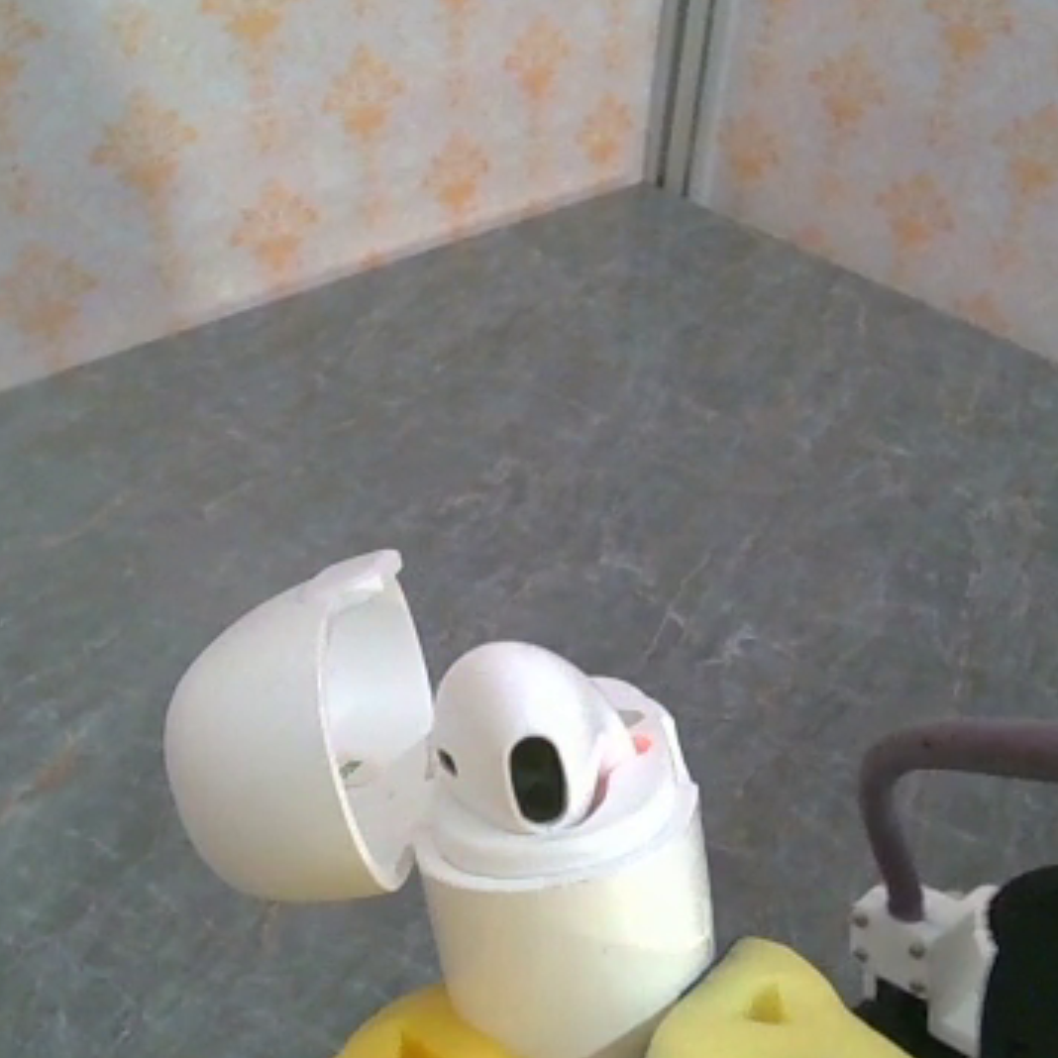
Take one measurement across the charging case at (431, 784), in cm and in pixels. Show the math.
True span ~ 4.1 cm
Opposite edges: (239, 621), (679, 994)
Apparent span = sqrt((679 - 239)**2 + (994 - 621)**2) = 577 px
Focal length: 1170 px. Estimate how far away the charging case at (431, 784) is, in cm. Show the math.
Distance = focal length * true span / apparent span = 1170 * 4.1 / 577 = 8.3 cm
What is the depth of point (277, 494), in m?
0.545
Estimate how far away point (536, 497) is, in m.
0.561
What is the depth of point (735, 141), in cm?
86.4
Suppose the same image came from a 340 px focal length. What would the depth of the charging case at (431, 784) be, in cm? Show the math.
Distance = focal length * true span / apparent span = 340 * 4.1 / 577 = 2.4 cm
